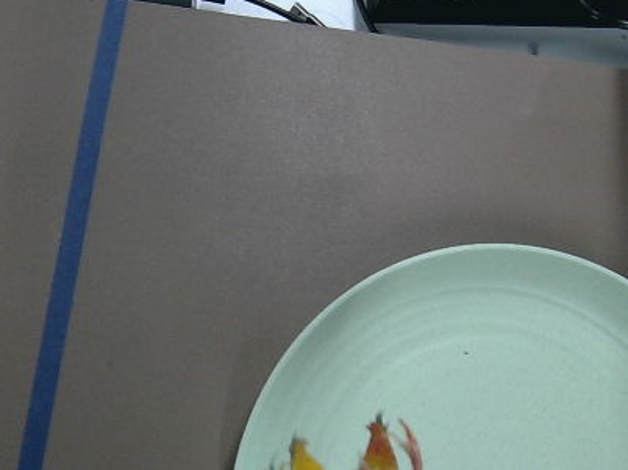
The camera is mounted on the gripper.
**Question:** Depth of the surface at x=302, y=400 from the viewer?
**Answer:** Approximately 30.3 cm.

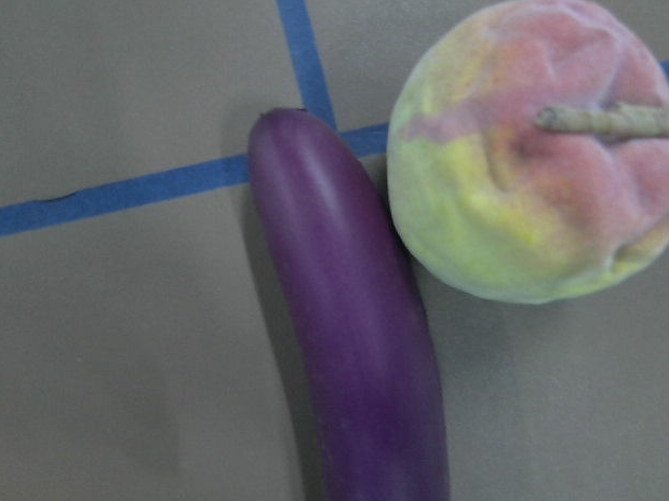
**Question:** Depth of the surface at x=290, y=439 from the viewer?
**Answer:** Approximately 17.7 cm.

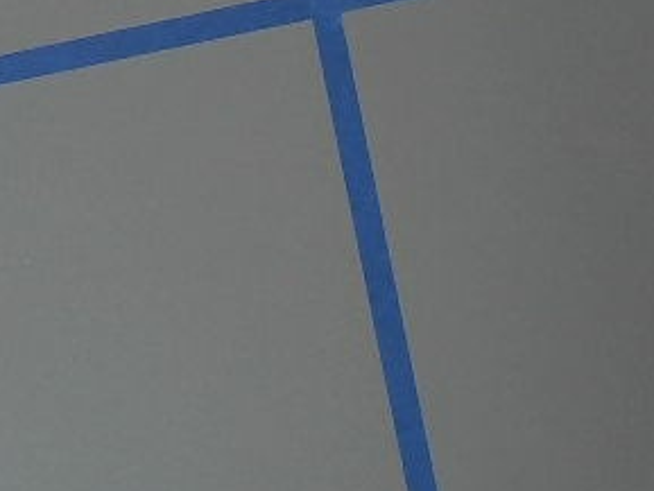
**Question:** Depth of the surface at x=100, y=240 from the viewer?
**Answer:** Approximately 36.3 cm.

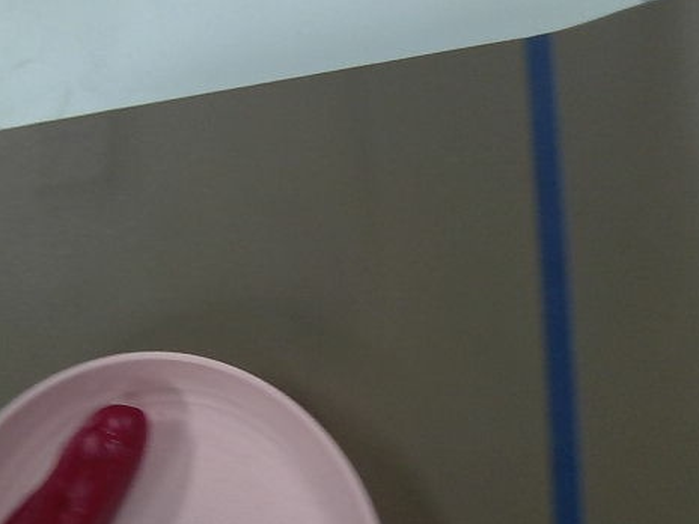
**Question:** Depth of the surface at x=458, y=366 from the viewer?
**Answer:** Approximately 27.3 cm.

